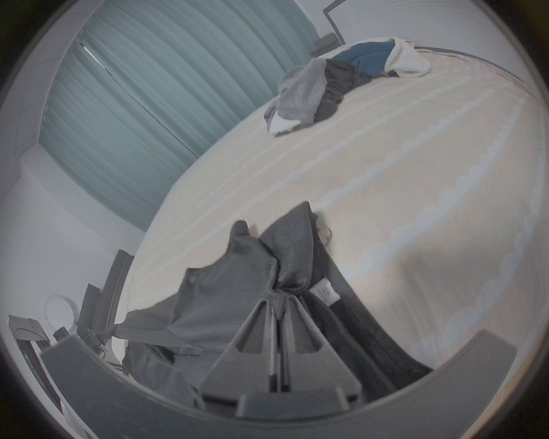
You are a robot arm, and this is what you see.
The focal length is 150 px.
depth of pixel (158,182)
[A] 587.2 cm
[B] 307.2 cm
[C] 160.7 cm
C
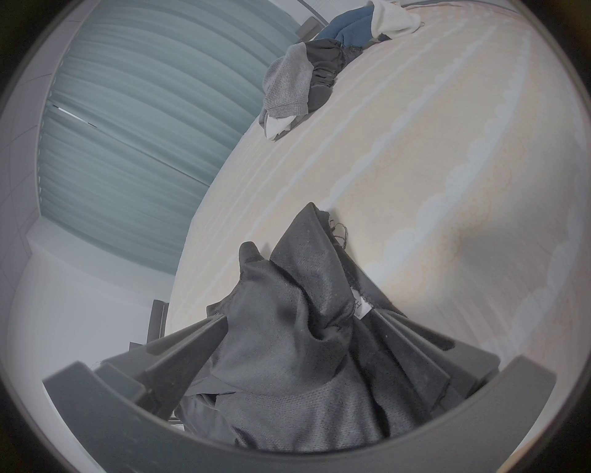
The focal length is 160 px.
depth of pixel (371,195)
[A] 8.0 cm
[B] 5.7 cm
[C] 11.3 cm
C
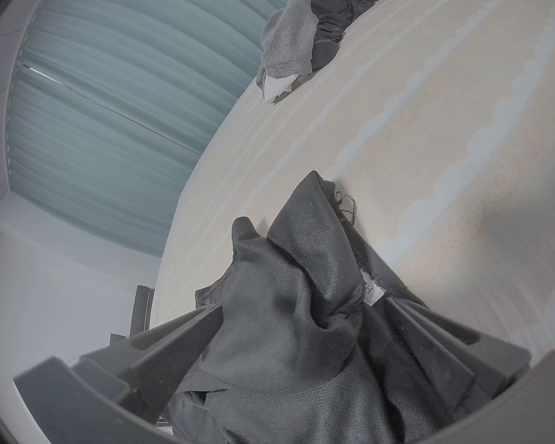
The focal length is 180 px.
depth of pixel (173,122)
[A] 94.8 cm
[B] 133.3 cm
B
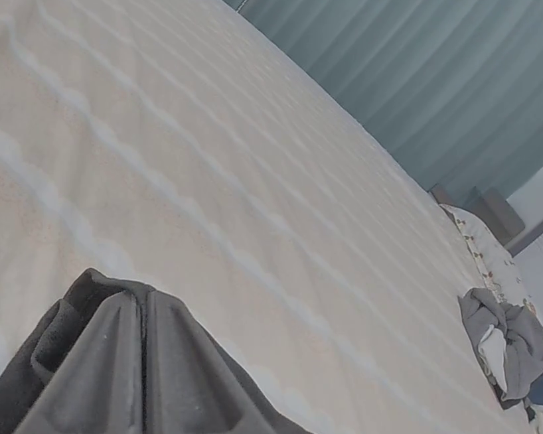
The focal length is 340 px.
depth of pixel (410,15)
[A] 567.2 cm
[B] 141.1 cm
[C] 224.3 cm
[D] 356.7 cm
B
